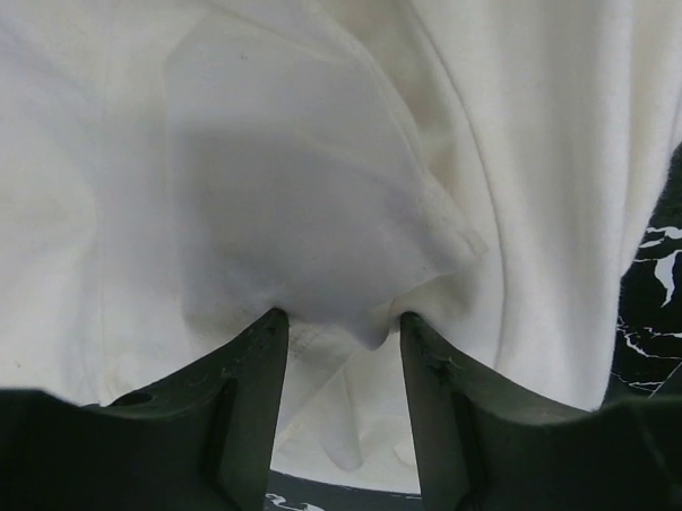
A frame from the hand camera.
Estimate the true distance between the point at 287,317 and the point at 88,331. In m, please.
0.100 metres
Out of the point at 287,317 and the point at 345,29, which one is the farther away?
the point at 287,317
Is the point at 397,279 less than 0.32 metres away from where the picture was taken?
yep
